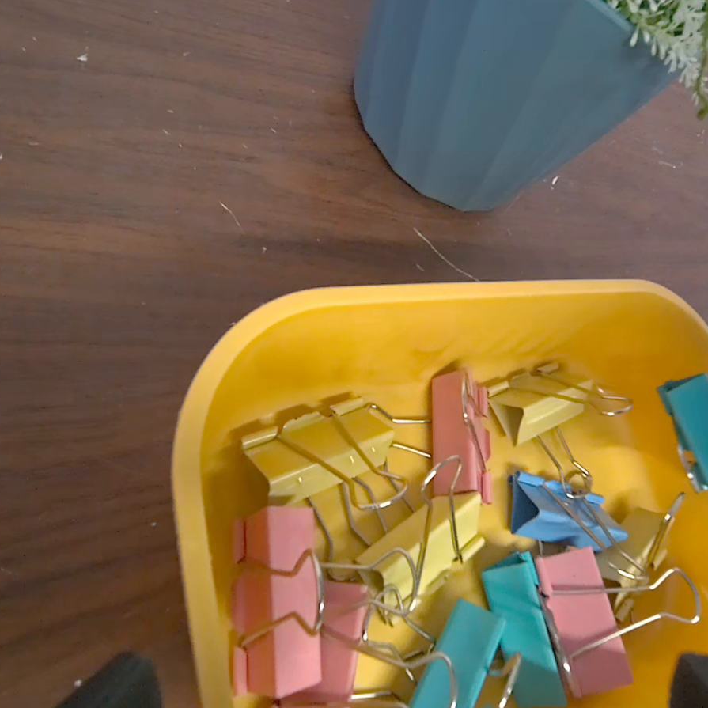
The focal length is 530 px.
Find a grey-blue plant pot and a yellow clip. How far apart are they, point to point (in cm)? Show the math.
Grey-blue plant pot: at (497, 76), depth ≈ 20.3 cm
Yellow clip: at (303, 452), depth ≈ 19.0 cm
Gap across the image ≈ 15.1 cm
Depth gap = 20.3 - 19.0 = 1.3 cm
Total distance = √(gap across the image² + depth gap²) = √(15.1² + 1.3²) = 15.2 cm
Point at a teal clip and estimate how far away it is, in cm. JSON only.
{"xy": [513, 600], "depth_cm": 21.5}
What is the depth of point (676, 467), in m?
0.271
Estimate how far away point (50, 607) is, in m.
0.156
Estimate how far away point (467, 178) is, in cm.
25.7
